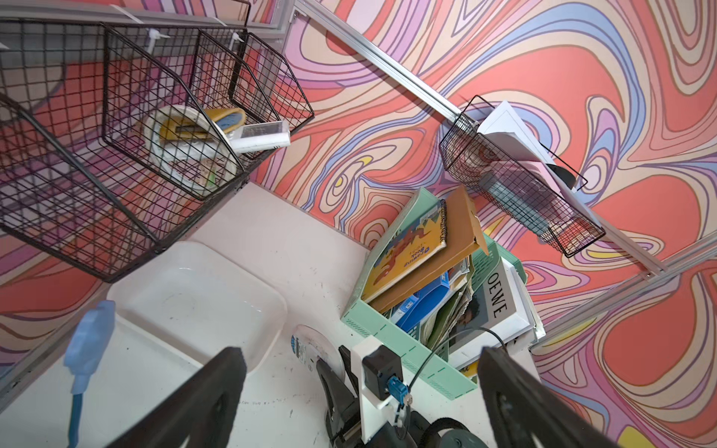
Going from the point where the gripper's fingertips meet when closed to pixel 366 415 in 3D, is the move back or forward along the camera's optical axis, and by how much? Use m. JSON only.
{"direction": "forward", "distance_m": 0.159}

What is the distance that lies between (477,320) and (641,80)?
0.61 m

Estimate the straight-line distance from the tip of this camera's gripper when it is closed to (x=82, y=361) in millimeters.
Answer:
231

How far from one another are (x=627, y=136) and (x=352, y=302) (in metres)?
0.75

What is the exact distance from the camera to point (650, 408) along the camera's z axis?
64.4 cm

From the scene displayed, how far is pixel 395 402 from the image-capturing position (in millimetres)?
255

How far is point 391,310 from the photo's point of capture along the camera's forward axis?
56.8 cm

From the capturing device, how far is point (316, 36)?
577 millimetres

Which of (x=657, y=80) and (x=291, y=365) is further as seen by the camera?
(x=657, y=80)

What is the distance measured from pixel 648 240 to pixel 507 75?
63.8 cm

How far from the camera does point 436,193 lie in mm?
746

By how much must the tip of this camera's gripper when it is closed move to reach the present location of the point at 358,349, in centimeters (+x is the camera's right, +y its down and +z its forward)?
(-0.2, 7.2, 16.0)

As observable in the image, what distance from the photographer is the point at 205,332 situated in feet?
1.44

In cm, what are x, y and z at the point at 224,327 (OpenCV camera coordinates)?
(-25.0, 18.3, 46.0)

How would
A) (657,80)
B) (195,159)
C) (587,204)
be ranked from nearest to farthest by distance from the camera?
1. (195,159)
2. (657,80)
3. (587,204)

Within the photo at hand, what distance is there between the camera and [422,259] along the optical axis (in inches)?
20.44

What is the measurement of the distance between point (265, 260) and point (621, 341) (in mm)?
1064

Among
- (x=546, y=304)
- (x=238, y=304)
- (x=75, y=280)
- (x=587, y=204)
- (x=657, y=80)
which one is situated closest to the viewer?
(x=75, y=280)

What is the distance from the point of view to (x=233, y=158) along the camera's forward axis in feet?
0.84

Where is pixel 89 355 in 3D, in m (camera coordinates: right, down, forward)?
(-0.206, 0.096, 0.190)

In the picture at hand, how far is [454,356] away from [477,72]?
24.04 inches

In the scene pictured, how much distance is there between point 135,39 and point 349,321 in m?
0.55

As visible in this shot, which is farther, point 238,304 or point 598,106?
point 598,106

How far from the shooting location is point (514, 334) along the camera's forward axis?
49.4 cm

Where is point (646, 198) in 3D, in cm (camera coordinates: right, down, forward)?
(76.4, -5.6, 66.6)

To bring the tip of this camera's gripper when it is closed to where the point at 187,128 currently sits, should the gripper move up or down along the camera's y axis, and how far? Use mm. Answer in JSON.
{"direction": "up", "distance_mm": 146}

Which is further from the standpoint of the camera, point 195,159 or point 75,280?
point 75,280
